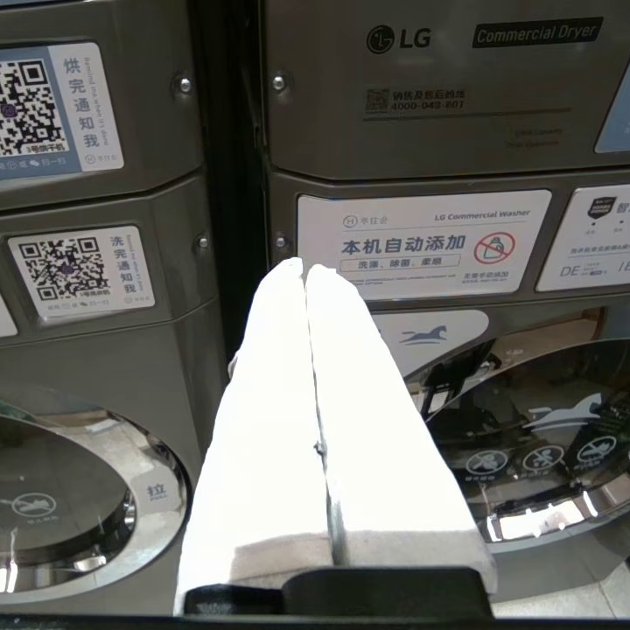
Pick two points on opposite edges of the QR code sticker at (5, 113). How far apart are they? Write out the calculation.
Physical size ≈ 6.0 cm
Edge pixels: (0, 61), (10, 156)
Size in pixels = √((10 − 0)² + (156 − 61)²) = 96 px
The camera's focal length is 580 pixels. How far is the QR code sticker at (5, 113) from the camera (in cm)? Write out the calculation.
Depth = focal length × physical size / size in pixels = 580 × 6.0 / 96 = 36.2 cm
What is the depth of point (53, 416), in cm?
59.5
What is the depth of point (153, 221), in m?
0.441
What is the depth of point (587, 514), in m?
0.840
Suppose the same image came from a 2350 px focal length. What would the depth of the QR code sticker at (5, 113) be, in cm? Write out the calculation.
Depth = focal length × physical size / size in pixels = 2350 × 6.0 / 96 = 146.9 cm
